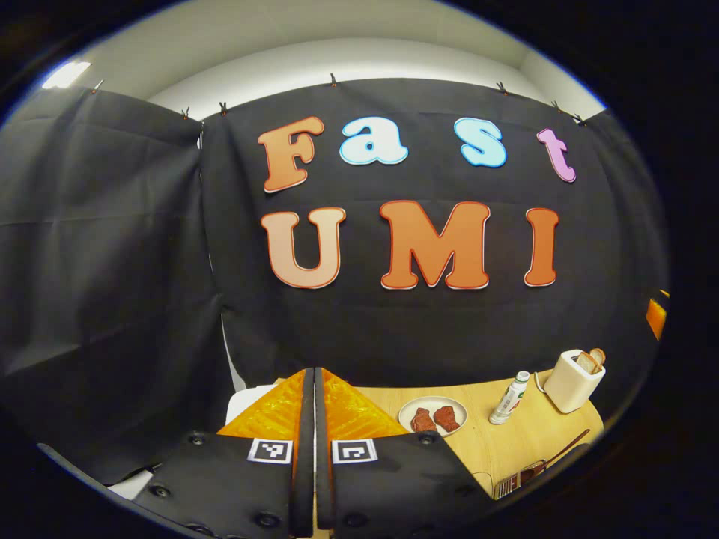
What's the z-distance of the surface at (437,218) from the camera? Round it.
70 cm
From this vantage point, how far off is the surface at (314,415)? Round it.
9 cm
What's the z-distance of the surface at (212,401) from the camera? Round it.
77 cm
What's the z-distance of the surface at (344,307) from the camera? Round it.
81 cm
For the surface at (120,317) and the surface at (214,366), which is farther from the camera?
the surface at (214,366)
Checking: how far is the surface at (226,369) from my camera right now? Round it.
92 cm
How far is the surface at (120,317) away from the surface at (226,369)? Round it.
65 cm
